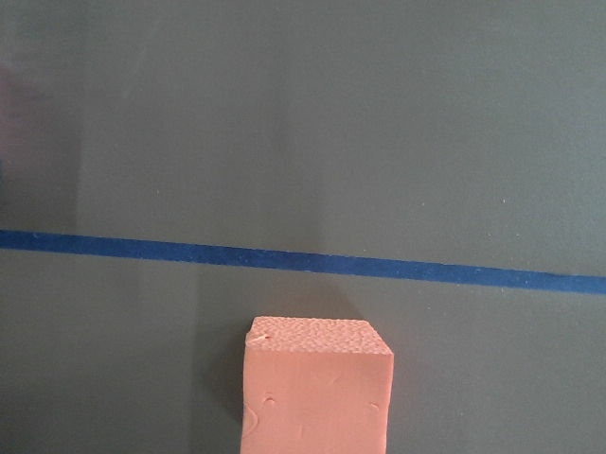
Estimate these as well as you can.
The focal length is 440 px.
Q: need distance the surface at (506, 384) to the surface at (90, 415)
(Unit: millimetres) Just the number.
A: 219
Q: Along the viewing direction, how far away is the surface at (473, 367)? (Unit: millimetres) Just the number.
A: 234
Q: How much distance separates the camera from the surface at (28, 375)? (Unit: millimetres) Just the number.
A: 226
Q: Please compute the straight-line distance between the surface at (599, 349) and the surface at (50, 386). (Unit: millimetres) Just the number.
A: 291
